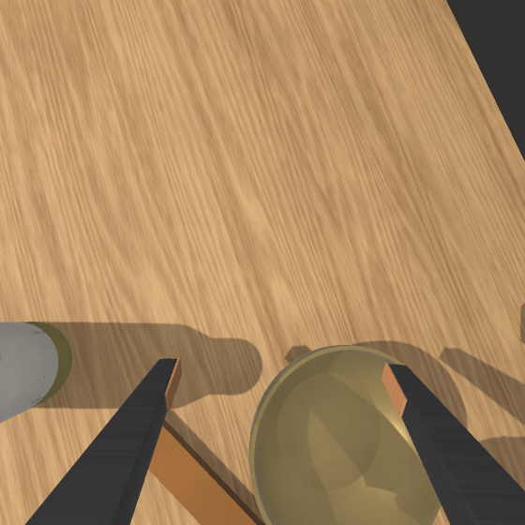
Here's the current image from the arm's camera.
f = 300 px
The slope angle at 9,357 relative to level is 90 degrees.
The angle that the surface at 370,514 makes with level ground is 56 degrees.
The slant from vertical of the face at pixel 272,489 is 33 degrees.
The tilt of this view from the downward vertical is 13 degrees.
